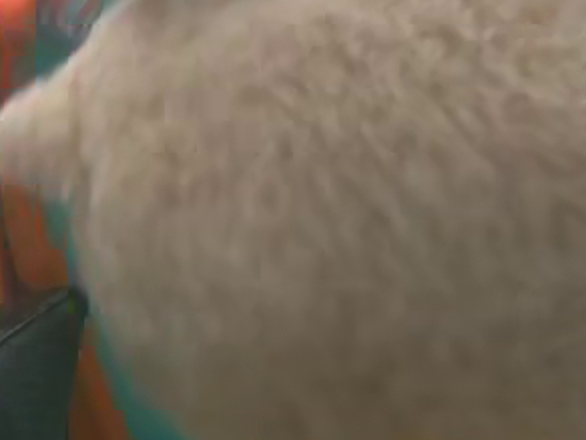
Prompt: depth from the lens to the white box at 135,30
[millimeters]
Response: Can't see any white box

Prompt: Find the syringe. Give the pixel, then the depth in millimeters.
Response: No syringe visible

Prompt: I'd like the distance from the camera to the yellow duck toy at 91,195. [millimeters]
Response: No yellow duck toy in view

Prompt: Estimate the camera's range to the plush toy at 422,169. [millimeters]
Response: 68 mm

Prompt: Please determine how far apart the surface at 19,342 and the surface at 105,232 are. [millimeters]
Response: 17 mm

